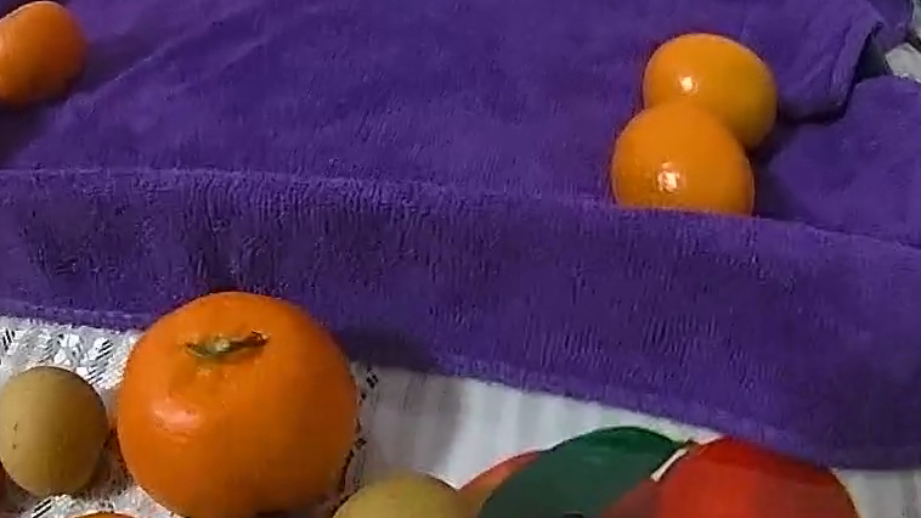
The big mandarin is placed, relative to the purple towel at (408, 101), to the left in this shot.
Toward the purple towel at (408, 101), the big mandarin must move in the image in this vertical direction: up.
